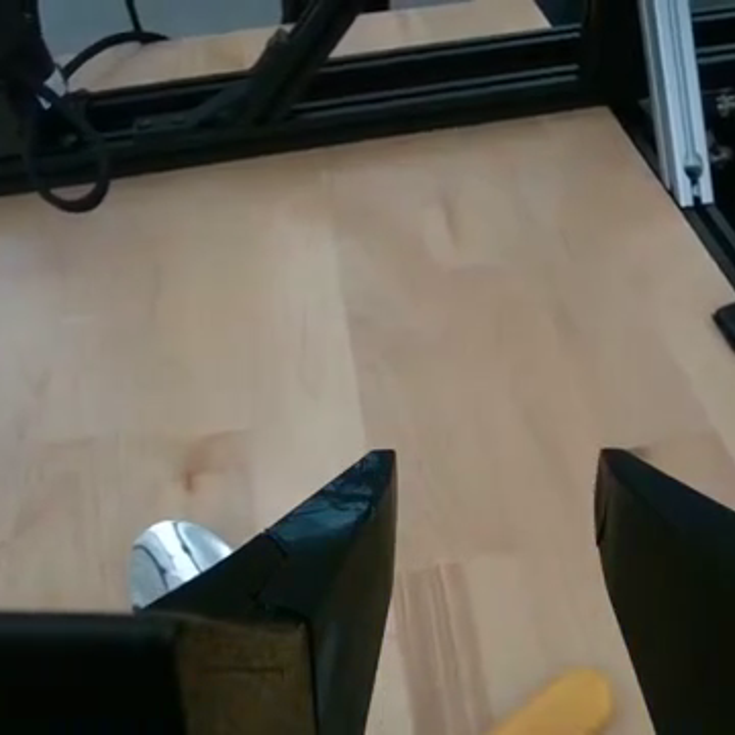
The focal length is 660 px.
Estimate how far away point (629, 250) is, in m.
0.34
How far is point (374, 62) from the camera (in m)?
0.43
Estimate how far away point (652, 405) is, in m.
0.28
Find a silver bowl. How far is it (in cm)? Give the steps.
Location: (176, 552)
Edge pixels: (129, 577), (209, 529)
Span in pixels = √((209 - 129)² + (577 - 529)²) = 93 px
Real span ≈ 3.2 cm
Distance from the camera = focal length · real span / span in pixels = 660 · 3.2 / 93 = 22.7 cm
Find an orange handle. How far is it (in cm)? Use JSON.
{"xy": [558, 703], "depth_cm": 20.5}
